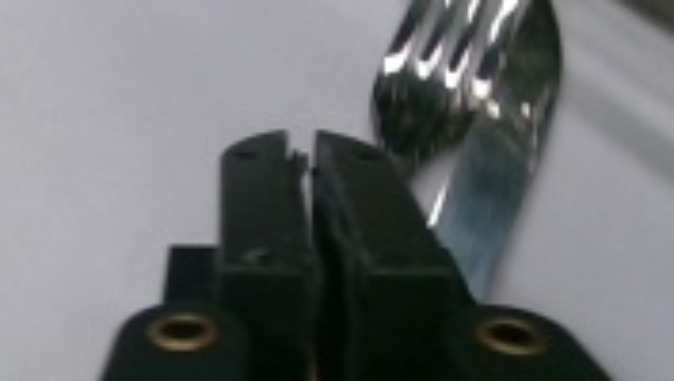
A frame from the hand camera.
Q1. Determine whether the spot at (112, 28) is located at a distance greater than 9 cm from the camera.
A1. Yep.

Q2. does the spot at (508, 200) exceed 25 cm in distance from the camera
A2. Nope.

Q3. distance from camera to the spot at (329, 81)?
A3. About 18.6 cm.

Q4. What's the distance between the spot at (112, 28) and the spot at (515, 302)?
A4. About 10.8 cm.

